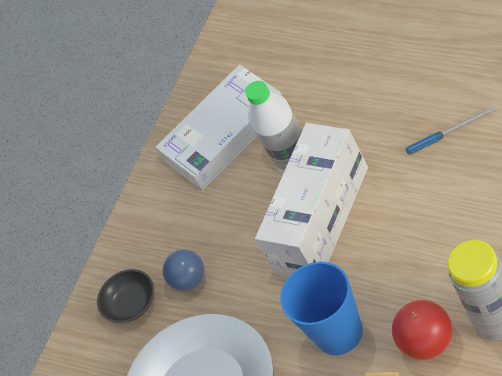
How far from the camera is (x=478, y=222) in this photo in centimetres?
244.7

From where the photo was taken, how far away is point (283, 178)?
2472mm

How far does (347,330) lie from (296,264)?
13.6cm

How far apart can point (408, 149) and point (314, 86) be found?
199 mm

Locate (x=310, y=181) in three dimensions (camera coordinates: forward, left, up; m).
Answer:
(2.454, -0.077, 0.009)

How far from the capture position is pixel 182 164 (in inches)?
102.94

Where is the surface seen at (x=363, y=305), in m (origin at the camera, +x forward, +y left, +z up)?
(2.434, -0.145, -0.152)

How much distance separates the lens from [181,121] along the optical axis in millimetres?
2658

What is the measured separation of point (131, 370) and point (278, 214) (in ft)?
0.932

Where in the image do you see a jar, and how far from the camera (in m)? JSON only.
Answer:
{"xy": [478, 286], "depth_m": 2.236}

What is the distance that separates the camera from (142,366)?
8.128 ft

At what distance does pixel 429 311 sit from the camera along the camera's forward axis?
2319 millimetres

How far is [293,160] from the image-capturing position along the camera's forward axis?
248.2 cm

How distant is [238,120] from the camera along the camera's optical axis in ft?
8.613

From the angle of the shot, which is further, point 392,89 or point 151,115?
point 151,115

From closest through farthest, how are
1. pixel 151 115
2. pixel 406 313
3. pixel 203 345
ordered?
pixel 406 313, pixel 203 345, pixel 151 115

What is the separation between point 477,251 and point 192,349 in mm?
440

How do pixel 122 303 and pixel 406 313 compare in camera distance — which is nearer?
pixel 406 313
